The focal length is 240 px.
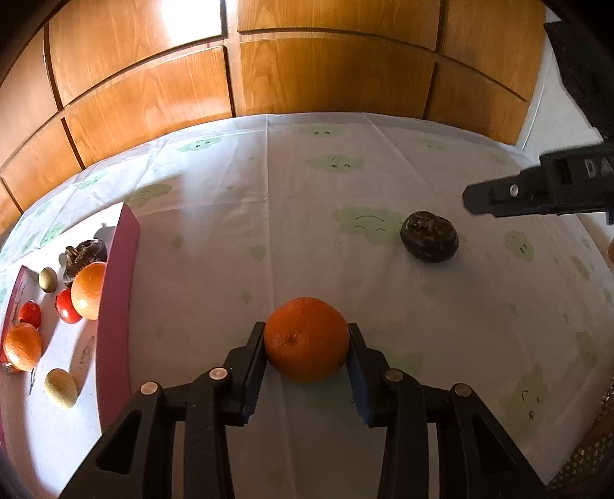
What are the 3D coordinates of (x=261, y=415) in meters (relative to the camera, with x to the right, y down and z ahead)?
(-0.021, 0.071, 0.096)

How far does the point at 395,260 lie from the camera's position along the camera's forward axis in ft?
0.517

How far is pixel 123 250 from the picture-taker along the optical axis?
132 mm

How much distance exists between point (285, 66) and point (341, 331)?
0.410 m

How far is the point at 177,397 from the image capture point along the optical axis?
64 mm

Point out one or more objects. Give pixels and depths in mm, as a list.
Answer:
- pink-walled box [115,307]: 106 mm
- dark brown wrinkled fruit [429,236]: 146 mm
- table [269,230]: 170 mm

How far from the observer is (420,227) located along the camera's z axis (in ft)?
0.497

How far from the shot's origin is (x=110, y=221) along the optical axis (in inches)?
5.86

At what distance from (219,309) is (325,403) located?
79 mm

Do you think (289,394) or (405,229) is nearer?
(289,394)

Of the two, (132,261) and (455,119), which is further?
(455,119)

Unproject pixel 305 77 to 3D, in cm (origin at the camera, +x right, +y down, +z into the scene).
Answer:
(0.0, -32.4, 30.6)

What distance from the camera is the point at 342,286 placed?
144 mm

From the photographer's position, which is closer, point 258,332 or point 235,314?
point 258,332

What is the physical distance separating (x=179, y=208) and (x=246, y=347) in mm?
155

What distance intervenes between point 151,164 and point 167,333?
9.85 inches

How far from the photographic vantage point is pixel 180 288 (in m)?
0.137

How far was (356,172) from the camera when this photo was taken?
225mm
